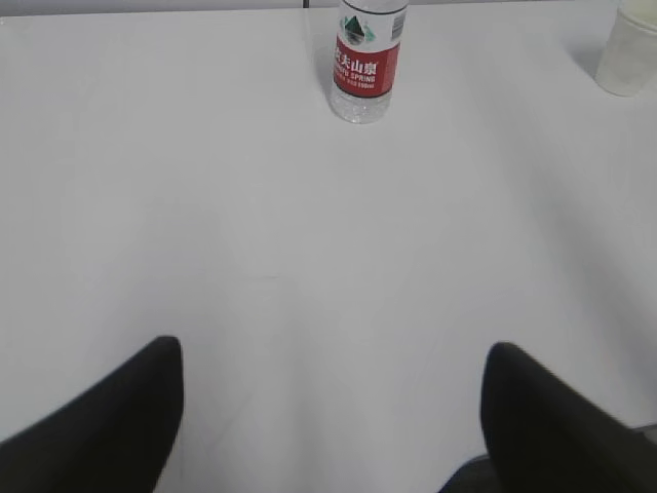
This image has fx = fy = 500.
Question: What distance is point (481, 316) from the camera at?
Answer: ~378 millimetres

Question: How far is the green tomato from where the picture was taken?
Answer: Not in this picture

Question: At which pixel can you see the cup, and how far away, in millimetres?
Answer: (627, 52), 544 millimetres

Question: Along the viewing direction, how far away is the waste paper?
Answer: No waste paper in view

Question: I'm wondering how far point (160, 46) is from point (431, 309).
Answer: ~442 millimetres

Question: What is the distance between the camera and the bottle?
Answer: ~465 millimetres

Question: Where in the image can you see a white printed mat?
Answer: No white printed mat in this image

